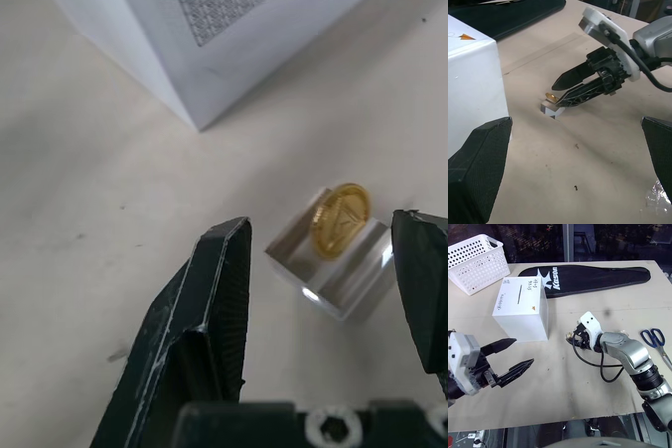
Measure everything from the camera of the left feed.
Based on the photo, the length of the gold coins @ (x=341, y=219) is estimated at 2.5 cm.
